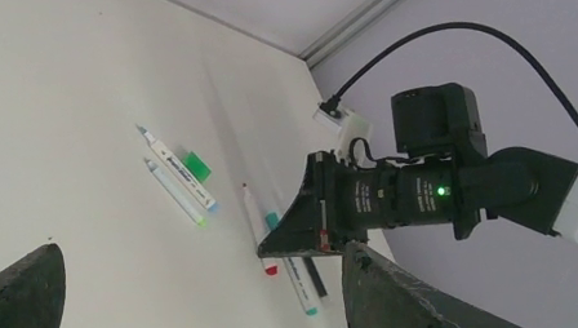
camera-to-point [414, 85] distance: 91.2 cm
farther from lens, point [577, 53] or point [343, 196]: point [577, 53]
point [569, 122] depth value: 79.2 cm
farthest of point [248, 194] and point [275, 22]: point [275, 22]
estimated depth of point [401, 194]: 50.7 cm
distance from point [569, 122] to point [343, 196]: 41.8 cm
